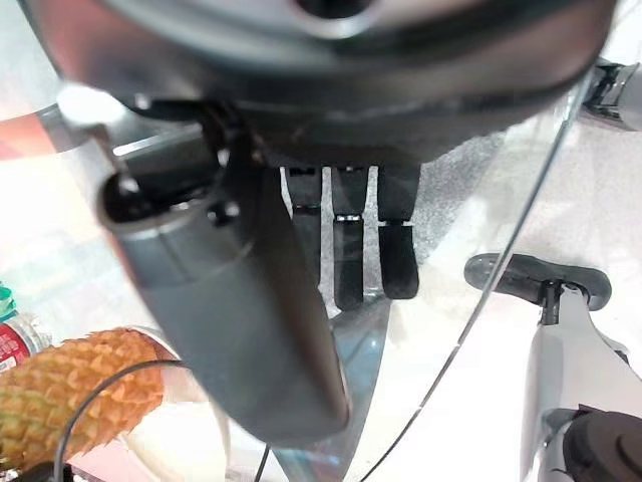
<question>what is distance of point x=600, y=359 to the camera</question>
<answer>0.287 m</answer>
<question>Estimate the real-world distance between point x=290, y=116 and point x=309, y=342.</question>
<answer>0.047 m</answer>
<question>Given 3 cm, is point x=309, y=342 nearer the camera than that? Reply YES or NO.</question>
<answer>NO</answer>
